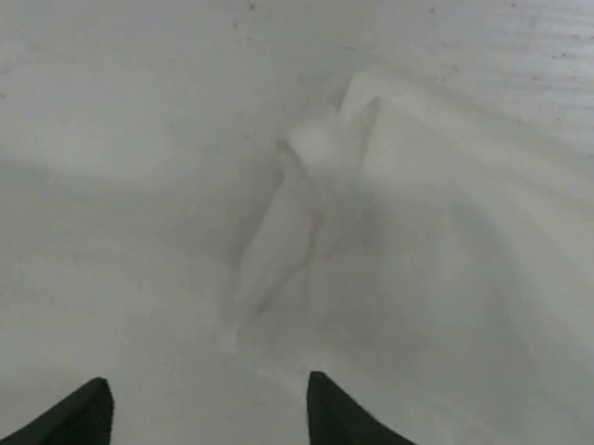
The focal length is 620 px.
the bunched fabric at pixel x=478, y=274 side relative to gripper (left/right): right
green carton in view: no
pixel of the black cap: can't see any black cap
